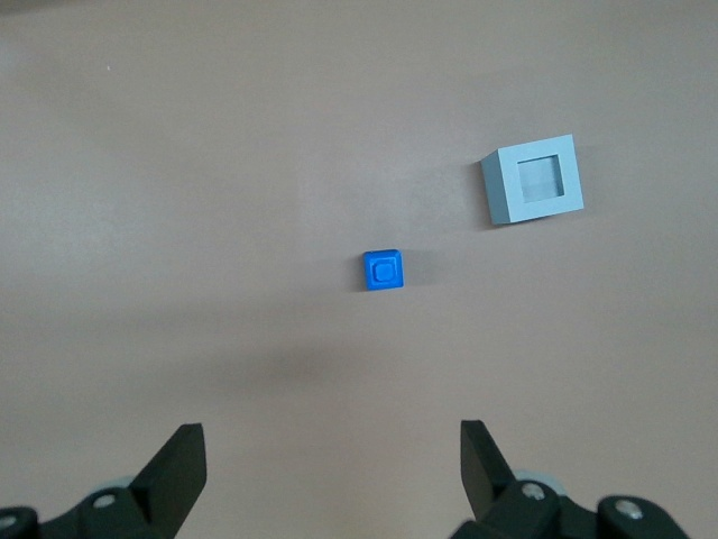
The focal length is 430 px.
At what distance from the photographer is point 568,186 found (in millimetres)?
522

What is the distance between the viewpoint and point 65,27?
1.957 feet

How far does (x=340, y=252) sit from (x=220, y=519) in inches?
17.12

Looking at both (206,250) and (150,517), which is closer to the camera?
(150,517)

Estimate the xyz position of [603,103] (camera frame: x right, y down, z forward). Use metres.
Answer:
(0.327, -0.228, 0.587)

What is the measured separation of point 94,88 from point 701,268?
0.885m

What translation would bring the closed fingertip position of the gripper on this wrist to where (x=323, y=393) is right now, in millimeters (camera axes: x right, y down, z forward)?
(-48, 124, 465)

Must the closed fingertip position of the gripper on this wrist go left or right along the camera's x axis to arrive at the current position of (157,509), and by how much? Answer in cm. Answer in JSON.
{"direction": "left", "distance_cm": 4.3}

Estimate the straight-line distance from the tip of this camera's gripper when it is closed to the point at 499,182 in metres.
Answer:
0.453

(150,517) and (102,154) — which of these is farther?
(102,154)

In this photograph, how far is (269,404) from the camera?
623mm

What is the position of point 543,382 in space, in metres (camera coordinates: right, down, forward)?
(0.254, 0.159, 0.610)

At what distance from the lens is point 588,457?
0.616 metres

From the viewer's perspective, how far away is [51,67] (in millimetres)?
600

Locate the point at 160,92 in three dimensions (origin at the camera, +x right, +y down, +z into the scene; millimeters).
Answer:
(-284, -248, 599)

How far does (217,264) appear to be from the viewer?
61.2 cm

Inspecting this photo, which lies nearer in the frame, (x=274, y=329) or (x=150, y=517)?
(x=150, y=517)

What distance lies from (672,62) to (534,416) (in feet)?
1.714

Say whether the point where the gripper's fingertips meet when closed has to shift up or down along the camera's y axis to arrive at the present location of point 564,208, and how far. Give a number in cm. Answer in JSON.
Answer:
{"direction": "up", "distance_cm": 12.9}

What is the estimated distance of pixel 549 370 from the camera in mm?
609

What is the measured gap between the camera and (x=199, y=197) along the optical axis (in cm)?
60.6

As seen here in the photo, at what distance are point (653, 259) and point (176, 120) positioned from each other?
2.274ft

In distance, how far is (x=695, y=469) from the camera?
614 mm

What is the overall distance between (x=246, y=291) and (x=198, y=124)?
243mm

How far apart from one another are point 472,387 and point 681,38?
555 millimetres
